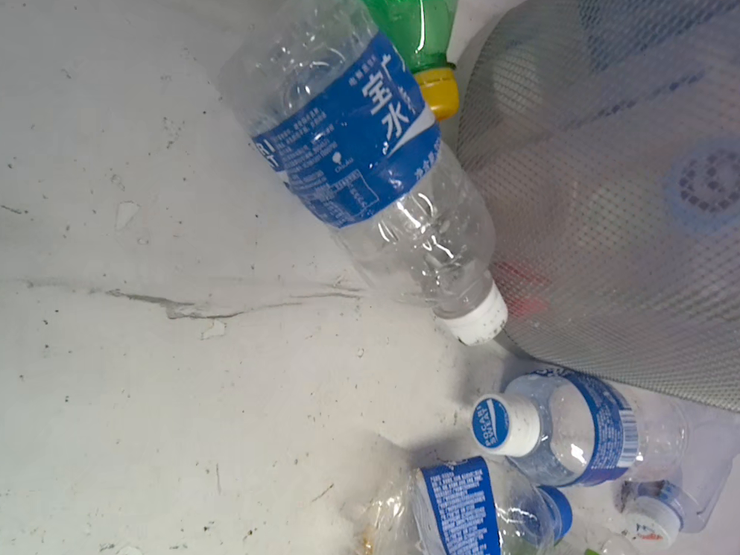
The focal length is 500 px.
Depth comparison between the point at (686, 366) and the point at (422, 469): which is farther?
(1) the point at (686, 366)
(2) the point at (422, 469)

2

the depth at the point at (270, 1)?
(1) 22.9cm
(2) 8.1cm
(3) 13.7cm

1

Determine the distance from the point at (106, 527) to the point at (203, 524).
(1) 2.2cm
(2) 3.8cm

2

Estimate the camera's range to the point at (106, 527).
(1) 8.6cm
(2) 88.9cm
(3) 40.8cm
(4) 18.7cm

4

